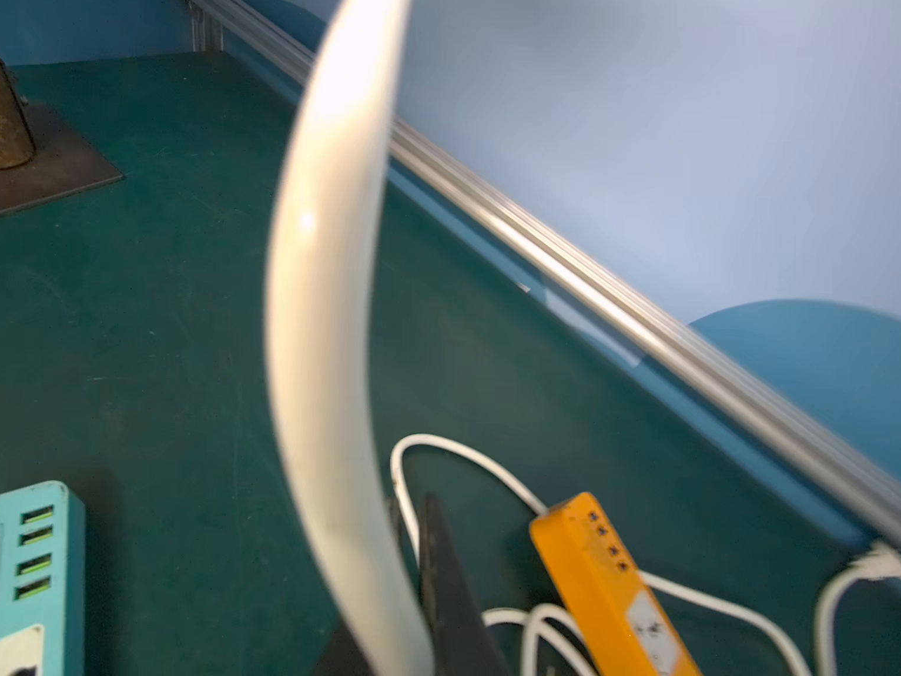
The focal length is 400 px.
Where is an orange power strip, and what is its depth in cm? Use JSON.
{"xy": [633, 642], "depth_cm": 23.9}
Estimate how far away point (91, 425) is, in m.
0.263
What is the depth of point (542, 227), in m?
0.429
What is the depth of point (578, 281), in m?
0.411
